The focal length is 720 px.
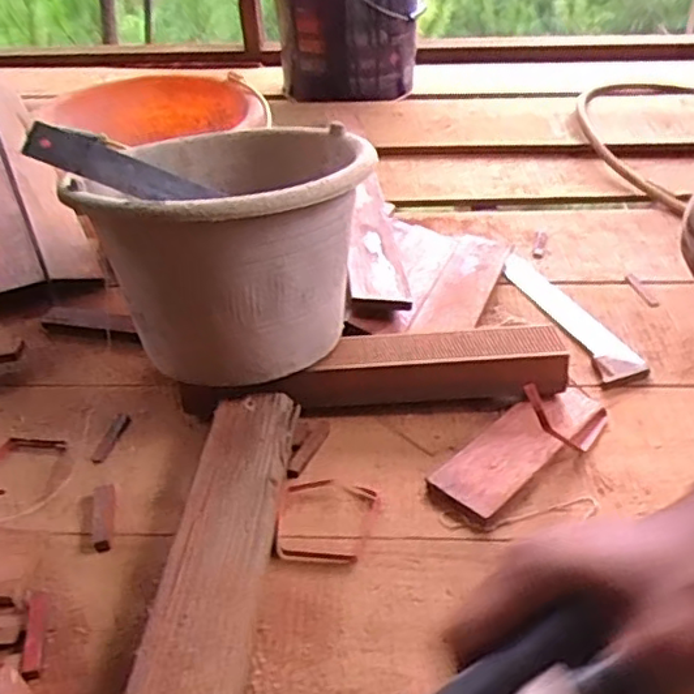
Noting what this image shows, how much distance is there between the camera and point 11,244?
100.8 centimetres

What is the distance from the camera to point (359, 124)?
132.5cm

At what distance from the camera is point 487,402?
710mm

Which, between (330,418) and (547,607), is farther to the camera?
(330,418)

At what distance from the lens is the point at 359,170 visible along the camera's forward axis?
617mm

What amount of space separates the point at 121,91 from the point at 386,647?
0.791 m

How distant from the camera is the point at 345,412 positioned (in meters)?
0.713

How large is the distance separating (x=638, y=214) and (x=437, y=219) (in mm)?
293

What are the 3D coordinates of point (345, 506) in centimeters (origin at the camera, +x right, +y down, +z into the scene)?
(-0.2, 13.8, 62.7)

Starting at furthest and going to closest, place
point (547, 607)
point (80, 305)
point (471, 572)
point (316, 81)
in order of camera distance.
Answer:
1. point (316, 81)
2. point (80, 305)
3. point (471, 572)
4. point (547, 607)

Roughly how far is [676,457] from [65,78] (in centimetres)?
157.8

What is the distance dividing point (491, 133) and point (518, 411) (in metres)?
0.752

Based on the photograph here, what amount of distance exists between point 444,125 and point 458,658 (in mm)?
1179

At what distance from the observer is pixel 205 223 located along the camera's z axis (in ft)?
1.790

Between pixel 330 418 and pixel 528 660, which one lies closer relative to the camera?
pixel 528 660

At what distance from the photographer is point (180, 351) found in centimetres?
64.0

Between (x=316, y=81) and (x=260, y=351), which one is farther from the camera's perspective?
(x=316, y=81)

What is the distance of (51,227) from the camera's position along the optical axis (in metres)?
1.054

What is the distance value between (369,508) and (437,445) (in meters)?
0.101

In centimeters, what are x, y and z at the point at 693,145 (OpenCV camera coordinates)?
(56.6, -32.9, 118.3)

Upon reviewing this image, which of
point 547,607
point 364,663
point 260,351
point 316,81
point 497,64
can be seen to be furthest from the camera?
point 497,64

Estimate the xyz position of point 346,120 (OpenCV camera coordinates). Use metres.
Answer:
(-0.001, -0.416, 1.330)

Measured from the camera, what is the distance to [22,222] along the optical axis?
1.049 m
